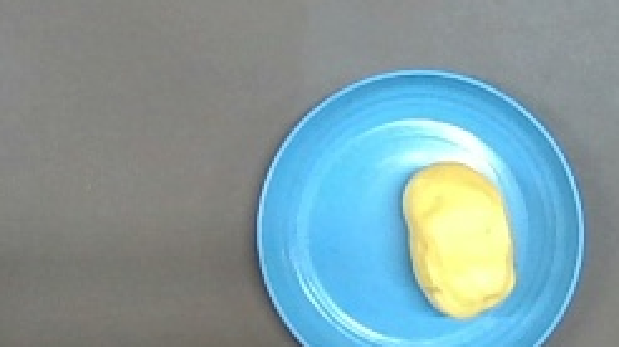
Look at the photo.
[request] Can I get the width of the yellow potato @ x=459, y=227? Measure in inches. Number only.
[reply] 2.2
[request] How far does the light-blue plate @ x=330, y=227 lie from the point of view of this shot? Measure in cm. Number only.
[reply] 61.5
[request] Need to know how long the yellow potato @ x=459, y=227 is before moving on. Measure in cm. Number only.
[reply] 9.0
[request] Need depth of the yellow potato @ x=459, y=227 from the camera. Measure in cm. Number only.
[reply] 56.5
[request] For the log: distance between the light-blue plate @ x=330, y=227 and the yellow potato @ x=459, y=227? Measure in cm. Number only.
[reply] 9.0
